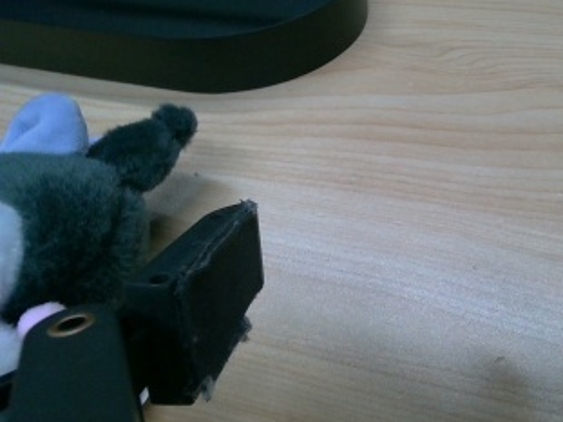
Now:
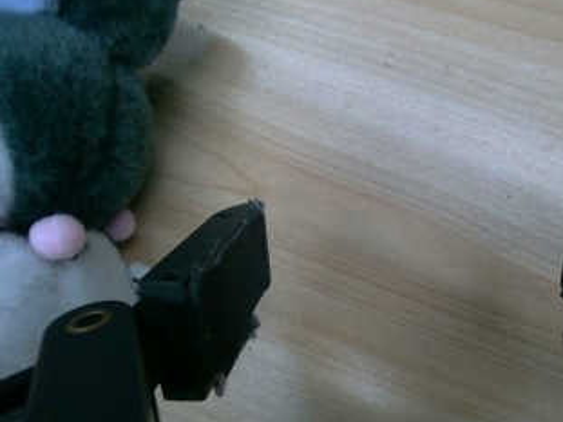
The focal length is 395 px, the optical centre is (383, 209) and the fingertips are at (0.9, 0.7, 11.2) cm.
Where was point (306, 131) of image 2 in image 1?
[282, 238]
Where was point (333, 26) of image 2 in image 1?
[304, 162]
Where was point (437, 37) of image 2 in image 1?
[388, 158]
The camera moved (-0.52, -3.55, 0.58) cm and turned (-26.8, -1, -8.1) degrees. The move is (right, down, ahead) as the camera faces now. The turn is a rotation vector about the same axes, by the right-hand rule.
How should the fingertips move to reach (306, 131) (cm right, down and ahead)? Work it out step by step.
Match in image 1: (282, 238)
Lens distortion: small
With the camera's turn undone = (282, 238) rotated by (26.8, 1, 8.1) degrees = (291, 29)
Parallax in y = 29 - 131 = -102 px
Pixels from centre = 29 - 209 = -180 px
Depth = (focal length × move down - pixels from centre × move ahead) / parallax = (395 × (-3.55) - (-180) × 0.58) / (-102) = (-1402.25 - (-104.4)) / (-102) = -1297.85 / (-102) = 12.7 cm
Right of the camera = (x - centre x) × depth / focal length = (306 - 383) × 12.7 / 395 = -2.5 cm
Down from the camera = (y - centre y) × depth / focal length = (131 - 209) × 12.7 / 395 = -2.5 cm
Offset = (right, down, depth) - fingertips = (-2.5, -2.5, 12.7) - (0.9, 0.7, 11.2) = (-3.4, -3.2, 1.5) cm
Between the fingers? no
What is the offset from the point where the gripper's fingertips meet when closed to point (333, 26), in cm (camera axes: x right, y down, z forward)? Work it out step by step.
Match in image 1: (304, 162)
Lens distortion: small
With the camera's turn undone = (304, 162) rotated by (26.8, 1, 8.1) degrees = (320, -66)
Parallax in y = -66 - 26 = -92 px
Pixels from centre = -66 - 209 = -275 px
Depth = (focal length × move down - pixels from centre × move ahead) / parallax = (395 × (-3.55) - (-275) × 0.58) / (-92) = (-1402.25 - (-159.5)) / (-92) = -1242.75 / (-92) = 13.5 cm
Right of the camera = (x - centre x) × depth / focal length = (333 - 383) × 13.5 / 395 = -1.7 cm
Down from the camera = (y - centre y) × depth / focal length = (26 - 209) × 13.5 / 395 = -6.3 cm
Offset = (right, down, depth) - fingertips = (-1.7, -6.3, 13.5) - (0.9, 0.7, 11.2) = (-2.6, -7.0, 2.3) cm
Between the fingers? no
